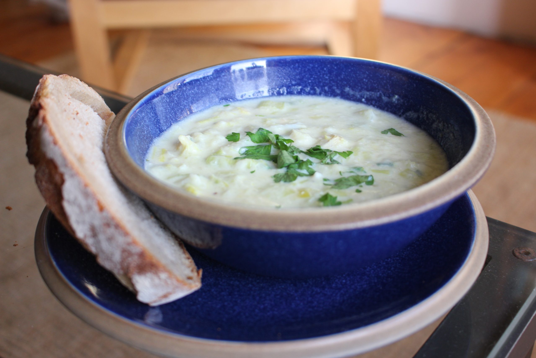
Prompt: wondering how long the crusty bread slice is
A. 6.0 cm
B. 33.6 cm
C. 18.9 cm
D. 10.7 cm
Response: D. 10.7 cm

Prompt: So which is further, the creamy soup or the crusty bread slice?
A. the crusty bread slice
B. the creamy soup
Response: B. the creamy soup

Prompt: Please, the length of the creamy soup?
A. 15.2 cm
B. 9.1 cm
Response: A. 15.2 cm

